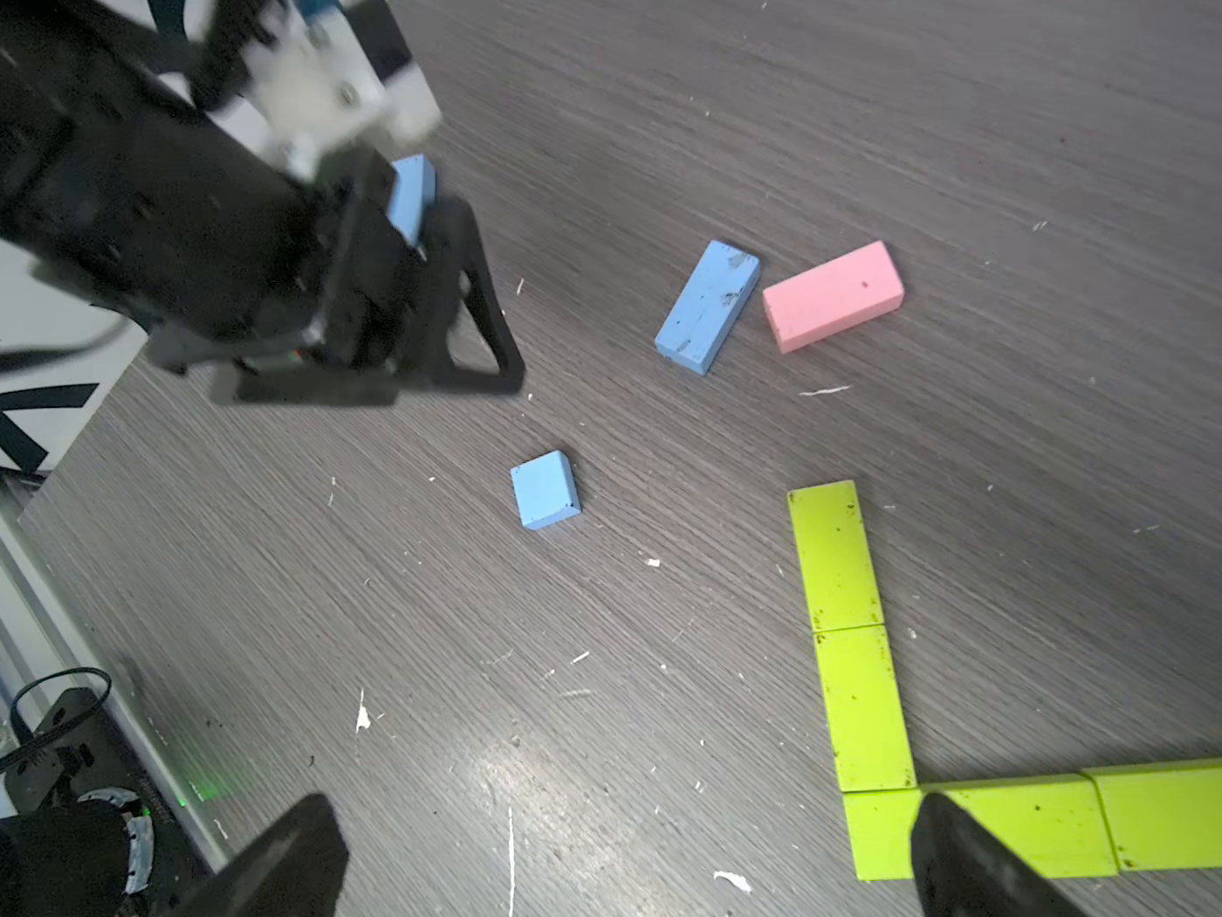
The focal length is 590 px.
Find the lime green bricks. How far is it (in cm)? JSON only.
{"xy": [853, 639], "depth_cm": 24.9}
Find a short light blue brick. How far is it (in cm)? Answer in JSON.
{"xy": [706, 308], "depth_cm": 30.2}
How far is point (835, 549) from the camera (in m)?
0.259
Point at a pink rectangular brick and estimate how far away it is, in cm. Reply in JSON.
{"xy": [831, 297], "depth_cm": 28.3}
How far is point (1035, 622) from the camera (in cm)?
24.6
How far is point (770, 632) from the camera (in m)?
0.275
